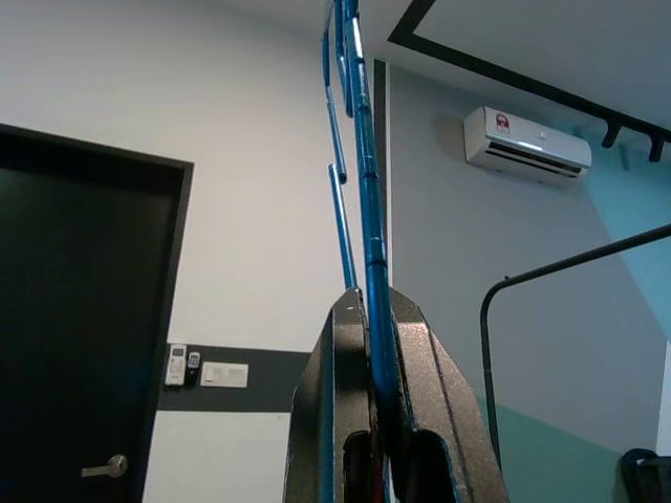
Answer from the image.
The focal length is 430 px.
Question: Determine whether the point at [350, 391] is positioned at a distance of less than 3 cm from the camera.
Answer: No.

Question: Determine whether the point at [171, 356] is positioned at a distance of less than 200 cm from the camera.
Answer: Yes.

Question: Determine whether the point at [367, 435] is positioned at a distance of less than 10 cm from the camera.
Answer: Yes.

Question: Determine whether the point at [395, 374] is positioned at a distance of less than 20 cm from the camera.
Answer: Yes.

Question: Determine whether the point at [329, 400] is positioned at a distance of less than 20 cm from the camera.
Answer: Yes.

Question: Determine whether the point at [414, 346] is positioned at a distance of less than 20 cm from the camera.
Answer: Yes.

